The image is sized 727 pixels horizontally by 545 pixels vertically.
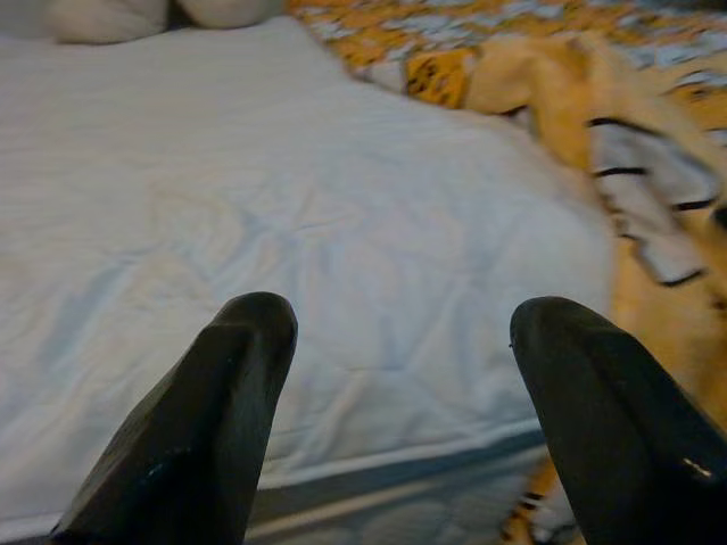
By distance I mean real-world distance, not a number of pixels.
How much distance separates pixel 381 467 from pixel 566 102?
37.4cm

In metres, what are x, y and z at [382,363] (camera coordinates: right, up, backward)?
(0.013, -0.059, -0.298)

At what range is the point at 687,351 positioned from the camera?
0.306 metres

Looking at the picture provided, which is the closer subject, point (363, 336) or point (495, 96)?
point (363, 336)

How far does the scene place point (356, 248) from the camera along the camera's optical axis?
1.194ft

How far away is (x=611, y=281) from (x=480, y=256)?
0.315 ft

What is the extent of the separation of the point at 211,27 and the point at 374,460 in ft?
3.551

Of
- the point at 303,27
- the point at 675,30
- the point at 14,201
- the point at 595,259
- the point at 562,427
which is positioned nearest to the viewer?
the point at 562,427

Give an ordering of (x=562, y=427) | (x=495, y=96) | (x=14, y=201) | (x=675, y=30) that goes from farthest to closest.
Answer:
(x=675, y=30), (x=495, y=96), (x=14, y=201), (x=562, y=427)

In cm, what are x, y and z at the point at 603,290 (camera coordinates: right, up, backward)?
(17.5, -1.3, -33.5)

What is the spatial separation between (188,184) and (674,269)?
422 mm

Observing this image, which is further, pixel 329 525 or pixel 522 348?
pixel 329 525

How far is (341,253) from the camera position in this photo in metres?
0.360

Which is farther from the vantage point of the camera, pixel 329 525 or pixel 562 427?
pixel 329 525

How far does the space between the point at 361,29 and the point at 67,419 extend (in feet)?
2.970

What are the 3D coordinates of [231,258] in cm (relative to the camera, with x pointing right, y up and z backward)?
(-10.1, 1.0, -35.7)

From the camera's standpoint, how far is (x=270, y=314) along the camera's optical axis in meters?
0.093

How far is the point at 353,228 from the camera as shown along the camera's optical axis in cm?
38.6

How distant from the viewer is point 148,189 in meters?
0.451

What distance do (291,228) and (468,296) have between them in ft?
0.511

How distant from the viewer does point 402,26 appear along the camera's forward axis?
3.109ft

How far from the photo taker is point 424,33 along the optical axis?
0.891m

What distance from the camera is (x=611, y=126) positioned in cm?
37.3
